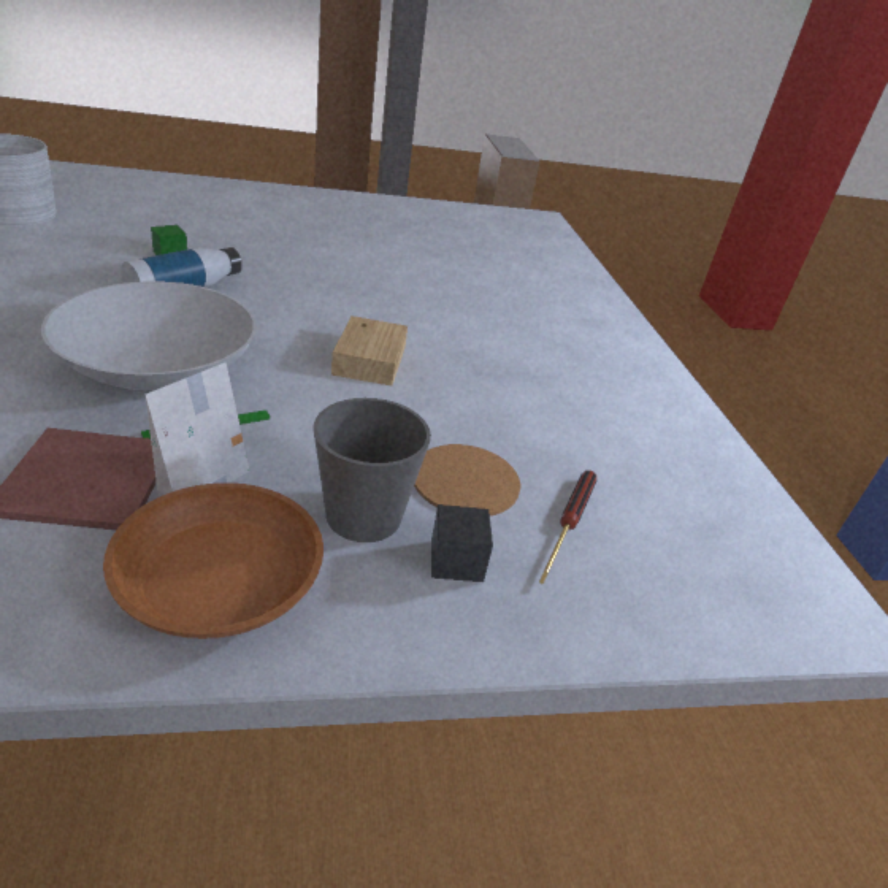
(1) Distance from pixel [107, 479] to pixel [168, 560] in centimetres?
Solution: about 10 centimeters
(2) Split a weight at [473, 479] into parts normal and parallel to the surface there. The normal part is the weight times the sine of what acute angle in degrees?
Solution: about 90 deg
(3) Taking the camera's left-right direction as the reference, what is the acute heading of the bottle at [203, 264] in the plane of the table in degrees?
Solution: about 48 deg
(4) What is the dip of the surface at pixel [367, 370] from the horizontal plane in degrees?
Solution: about 90 deg
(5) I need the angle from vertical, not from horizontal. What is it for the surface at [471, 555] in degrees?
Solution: about 0 deg
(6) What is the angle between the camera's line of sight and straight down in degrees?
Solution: about 55 deg
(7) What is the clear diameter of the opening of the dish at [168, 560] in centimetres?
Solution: about 12 centimeters
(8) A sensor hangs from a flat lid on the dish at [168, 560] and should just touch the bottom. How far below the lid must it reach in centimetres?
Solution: about 2 centimeters
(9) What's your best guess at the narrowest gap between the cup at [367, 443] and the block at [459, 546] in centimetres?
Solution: about 2 centimeters
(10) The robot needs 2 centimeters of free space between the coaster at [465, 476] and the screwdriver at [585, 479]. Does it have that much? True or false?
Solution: true
